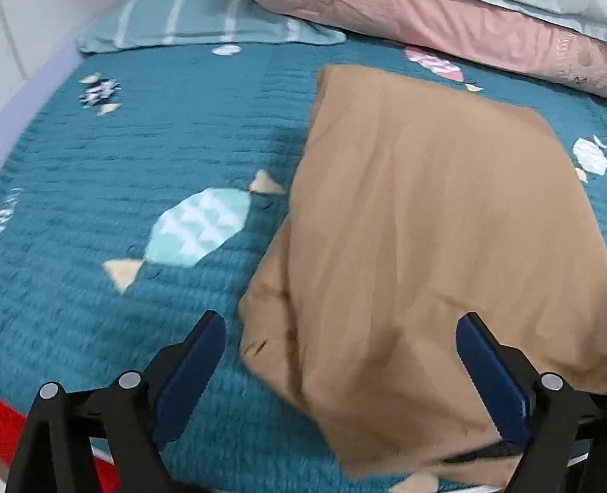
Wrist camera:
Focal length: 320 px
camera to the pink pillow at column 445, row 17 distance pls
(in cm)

36.8 cm

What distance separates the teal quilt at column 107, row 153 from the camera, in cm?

28.6 cm

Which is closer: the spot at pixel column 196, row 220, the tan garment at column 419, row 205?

the tan garment at column 419, row 205

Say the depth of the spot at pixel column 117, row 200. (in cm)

25.3 cm

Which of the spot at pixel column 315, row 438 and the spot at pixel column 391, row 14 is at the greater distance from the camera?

the spot at pixel column 391, row 14

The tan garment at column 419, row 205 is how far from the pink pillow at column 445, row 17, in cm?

42.1 cm

